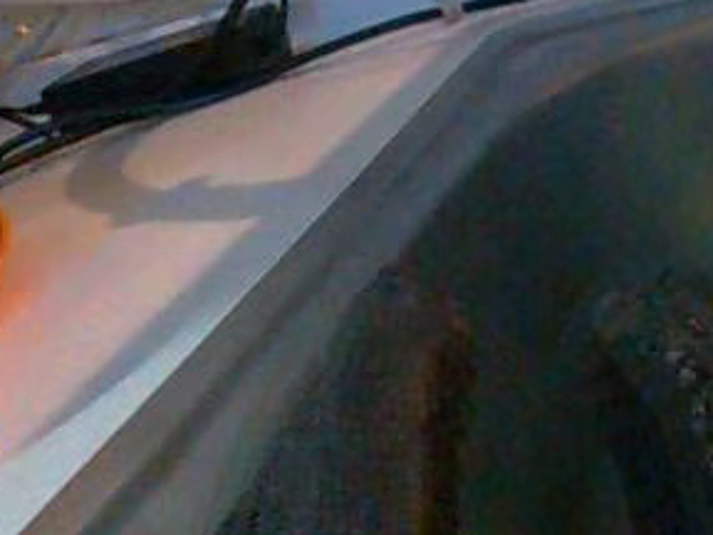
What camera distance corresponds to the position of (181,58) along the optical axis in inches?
21.22

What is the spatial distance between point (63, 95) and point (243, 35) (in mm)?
114

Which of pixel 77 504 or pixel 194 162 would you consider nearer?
pixel 77 504

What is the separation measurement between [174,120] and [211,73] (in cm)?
3.6

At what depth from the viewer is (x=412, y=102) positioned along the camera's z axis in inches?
15.71

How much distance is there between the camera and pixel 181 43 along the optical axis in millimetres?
541

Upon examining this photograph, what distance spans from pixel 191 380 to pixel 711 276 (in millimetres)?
235

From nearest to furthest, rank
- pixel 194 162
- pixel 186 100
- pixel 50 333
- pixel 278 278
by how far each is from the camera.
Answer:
1. pixel 278 278
2. pixel 50 333
3. pixel 194 162
4. pixel 186 100

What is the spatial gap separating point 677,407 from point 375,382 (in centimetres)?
2.3

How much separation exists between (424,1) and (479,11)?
0.105 feet

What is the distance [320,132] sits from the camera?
411 millimetres

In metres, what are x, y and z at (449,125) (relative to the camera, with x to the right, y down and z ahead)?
(0.034, -0.051, 0.352)

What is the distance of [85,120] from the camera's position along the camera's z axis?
553mm

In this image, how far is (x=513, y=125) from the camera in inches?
13.96

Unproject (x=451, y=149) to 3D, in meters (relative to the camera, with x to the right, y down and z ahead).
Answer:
(0.033, -0.040, 0.335)

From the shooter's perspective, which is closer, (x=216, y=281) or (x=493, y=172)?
(x=216, y=281)

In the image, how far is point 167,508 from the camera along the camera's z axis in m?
0.193

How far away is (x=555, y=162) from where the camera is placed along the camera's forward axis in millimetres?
359

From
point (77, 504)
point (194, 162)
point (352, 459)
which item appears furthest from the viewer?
point (194, 162)

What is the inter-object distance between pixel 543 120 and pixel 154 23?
30.4 cm

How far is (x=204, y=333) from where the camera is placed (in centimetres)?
26.0

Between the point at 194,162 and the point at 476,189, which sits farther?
the point at 194,162

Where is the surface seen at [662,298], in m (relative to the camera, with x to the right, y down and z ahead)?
(0.028, 0.003, 0.088)
